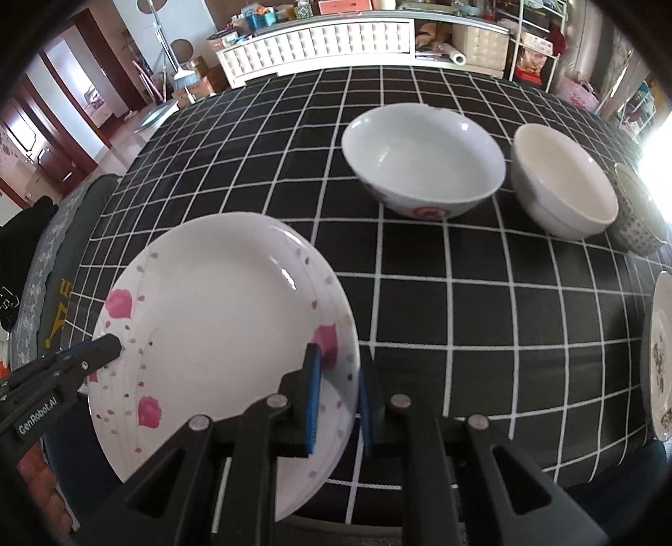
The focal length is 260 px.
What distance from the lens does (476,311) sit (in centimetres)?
14.8

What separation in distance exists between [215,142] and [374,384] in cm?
34.1

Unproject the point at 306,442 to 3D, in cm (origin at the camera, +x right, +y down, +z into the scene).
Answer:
(-0.9, 4.5, 6.3)

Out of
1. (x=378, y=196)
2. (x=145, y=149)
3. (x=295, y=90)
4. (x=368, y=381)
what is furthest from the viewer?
(x=145, y=149)

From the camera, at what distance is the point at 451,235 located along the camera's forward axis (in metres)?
0.171

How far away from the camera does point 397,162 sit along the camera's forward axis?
0.593ft

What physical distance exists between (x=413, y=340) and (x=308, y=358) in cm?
7.5

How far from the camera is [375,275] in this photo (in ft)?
0.552

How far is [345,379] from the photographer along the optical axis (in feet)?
0.332

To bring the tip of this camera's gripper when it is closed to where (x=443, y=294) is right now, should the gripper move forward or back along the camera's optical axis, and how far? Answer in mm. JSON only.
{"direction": "forward", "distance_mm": 27}

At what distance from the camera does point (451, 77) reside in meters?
0.274

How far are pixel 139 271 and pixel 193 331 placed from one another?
0.210 ft

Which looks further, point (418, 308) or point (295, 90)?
point (295, 90)

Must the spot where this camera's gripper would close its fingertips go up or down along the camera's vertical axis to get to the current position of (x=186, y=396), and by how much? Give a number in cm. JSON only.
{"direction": "down", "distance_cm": 3.7}

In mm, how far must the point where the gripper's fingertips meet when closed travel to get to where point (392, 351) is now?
37

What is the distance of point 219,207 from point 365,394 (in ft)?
0.705

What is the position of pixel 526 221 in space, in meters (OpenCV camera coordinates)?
(0.157, -0.052, 0.166)

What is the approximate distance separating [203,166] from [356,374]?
29.3cm

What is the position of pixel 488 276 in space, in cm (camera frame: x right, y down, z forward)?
(10.4, -0.5, 15.5)

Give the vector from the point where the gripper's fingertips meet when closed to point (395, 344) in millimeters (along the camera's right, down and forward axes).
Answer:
(34, 0, 20)

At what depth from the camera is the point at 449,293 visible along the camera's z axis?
15.6 centimetres

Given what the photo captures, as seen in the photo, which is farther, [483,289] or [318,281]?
[483,289]

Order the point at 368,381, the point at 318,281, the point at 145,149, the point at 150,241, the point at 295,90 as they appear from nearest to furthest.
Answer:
the point at 368,381 → the point at 318,281 → the point at 150,241 → the point at 295,90 → the point at 145,149

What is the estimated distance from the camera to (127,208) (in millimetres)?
265

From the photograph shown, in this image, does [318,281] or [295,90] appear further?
[295,90]

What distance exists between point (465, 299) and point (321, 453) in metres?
0.125

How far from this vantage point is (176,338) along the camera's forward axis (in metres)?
0.149
